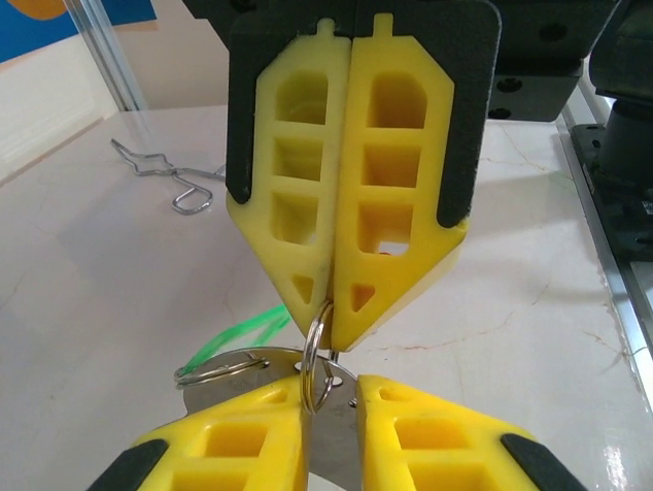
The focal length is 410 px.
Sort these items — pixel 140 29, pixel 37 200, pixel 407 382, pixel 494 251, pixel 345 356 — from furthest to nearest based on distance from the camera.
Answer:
pixel 140 29 → pixel 37 200 → pixel 494 251 → pixel 345 356 → pixel 407 382

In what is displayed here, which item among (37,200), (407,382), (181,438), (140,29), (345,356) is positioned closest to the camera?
(181,438)

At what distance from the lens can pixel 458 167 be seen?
7.2 centimetres

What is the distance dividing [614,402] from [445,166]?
0.680 ft

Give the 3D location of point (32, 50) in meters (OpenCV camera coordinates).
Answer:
(-0.460, -0.305, 0.627)

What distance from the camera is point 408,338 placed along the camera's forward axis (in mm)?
257

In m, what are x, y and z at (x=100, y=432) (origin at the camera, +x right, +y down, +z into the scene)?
(-0.136, 0.112, 0.241)

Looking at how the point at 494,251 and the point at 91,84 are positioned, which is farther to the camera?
the point at 91,84

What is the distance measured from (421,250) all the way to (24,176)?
67.1cm

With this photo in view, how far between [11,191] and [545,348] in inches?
25.24

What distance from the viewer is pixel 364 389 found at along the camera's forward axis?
8.2cm

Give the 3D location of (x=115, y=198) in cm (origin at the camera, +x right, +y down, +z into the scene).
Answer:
(-24.6, -5.5, 47.2)

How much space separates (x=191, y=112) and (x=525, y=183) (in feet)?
1.71

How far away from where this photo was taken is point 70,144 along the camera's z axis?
636 mm

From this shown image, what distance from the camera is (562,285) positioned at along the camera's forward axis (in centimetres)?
26.9

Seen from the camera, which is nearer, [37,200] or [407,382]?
[407,382]

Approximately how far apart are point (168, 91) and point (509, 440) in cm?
84.8

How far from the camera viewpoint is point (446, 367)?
0.777ft

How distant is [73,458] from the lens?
0.759ft

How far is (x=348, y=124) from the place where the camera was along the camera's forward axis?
76 mm

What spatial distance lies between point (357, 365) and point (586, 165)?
0.919ft

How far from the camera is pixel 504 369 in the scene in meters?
0.23
